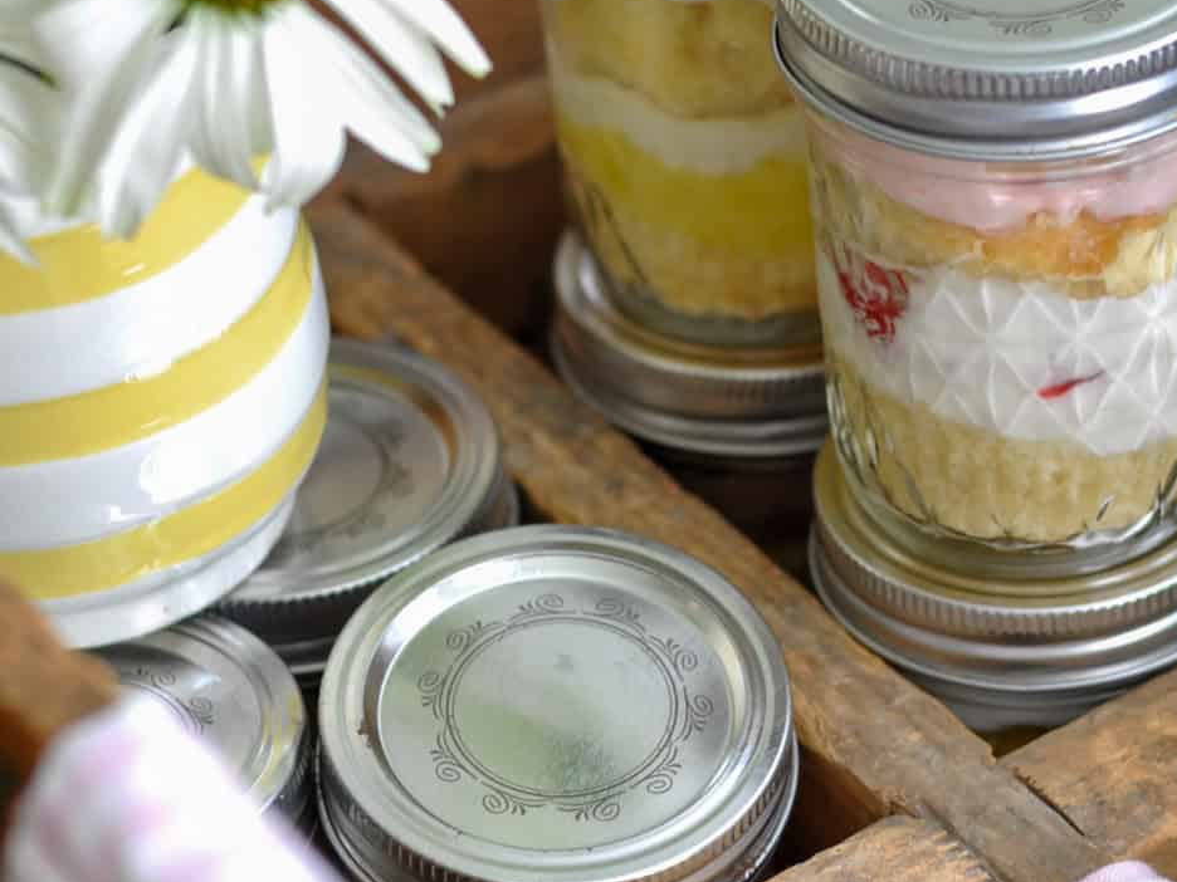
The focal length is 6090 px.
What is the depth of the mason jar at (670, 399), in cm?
99.1
